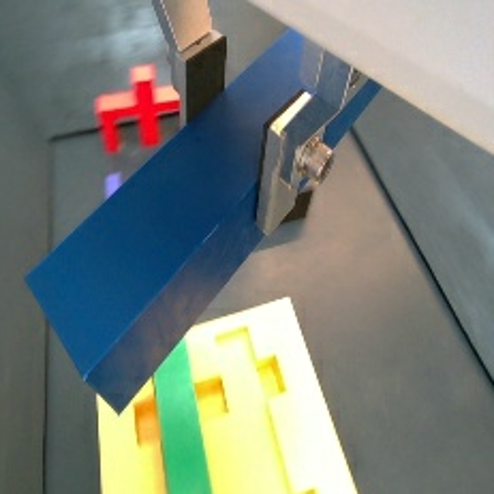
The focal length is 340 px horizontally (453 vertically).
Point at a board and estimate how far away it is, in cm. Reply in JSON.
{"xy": [315, 448], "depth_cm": 33.1}
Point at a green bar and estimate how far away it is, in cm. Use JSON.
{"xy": [195, 448], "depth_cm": 30.3}
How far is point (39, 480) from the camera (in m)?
0.350
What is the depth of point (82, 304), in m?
0.119
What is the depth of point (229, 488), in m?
0.314
